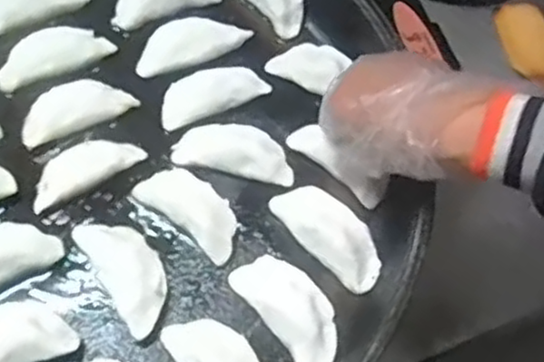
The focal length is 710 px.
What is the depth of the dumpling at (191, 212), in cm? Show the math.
Endpoints: (142, 181), (232, 253)
True size ≈ 9.0 cm
Size in the image = √((232 − 142)² + (253 − 181)²) = 115 px
Distance = focal length × true size ÷ size in the image = 710 × 9.0 ÷ 115 = 55.6 cm
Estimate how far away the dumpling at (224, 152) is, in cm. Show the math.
Endpoints: (171, 149), (294, 174)
True size ≈ 10.2 cm
Size in the image = √((294 − 171)² + (174 − 149)²) = 126 px
Distance = focal length × true size ÷ size in the image = 710 × 10.2 ÷ 126 = 57.5 cm
